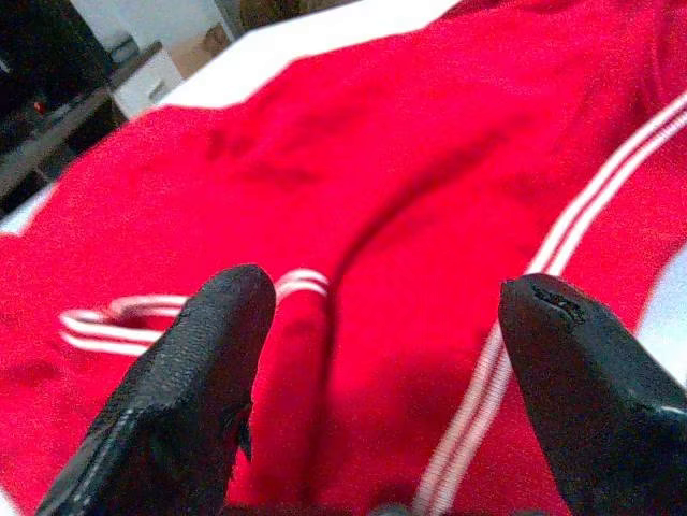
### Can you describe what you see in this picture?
Two dark gripper fingers are held over a rumpled piece of red fabric with white stripes, which is lying on a white surface.

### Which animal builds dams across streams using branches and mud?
The beaver

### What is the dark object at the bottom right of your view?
A gripper finger

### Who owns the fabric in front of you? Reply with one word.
Unknown

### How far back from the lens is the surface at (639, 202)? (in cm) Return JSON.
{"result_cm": 13.2}

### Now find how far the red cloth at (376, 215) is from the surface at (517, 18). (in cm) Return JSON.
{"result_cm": 13.8}

